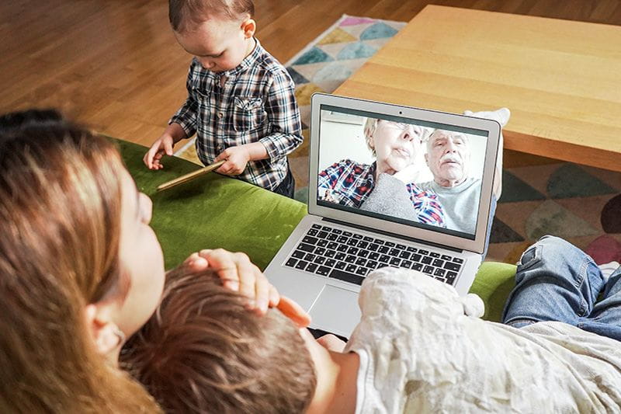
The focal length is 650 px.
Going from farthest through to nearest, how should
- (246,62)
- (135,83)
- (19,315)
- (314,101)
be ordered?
1. (135,83)
2. (246,62)
3. (314,101)
4. (19,315)

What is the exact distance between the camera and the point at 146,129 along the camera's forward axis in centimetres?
268

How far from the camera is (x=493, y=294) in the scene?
4.14 feet

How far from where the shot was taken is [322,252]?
1.26 m

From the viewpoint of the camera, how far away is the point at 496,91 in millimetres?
1620

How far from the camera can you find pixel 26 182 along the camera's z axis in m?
0.52

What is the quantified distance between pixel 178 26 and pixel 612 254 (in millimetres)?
1323

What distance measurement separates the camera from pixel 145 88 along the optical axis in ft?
9.80

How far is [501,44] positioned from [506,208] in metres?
0.52

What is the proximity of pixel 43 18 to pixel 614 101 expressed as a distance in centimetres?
335

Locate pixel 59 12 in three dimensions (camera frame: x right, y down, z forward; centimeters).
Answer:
(-150, -116, 388)

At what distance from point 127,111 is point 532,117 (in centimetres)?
186

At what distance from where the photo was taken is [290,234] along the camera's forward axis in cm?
137

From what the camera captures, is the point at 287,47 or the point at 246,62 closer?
the point at 246,62

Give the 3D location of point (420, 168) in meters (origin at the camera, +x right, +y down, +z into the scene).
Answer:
(0.21, -0.07, 1.23)

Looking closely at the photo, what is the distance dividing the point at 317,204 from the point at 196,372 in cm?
73

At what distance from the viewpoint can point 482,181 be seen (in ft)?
3.81

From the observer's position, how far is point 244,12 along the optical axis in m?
1.48

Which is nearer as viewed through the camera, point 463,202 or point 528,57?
point 463,202

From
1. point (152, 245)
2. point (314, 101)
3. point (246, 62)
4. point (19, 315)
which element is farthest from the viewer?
point (246, 62)

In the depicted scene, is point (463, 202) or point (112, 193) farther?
point (463, 202)

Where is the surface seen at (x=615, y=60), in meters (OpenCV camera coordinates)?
(0.79, -0.38, 1.68)

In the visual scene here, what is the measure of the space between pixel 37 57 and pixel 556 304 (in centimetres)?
302
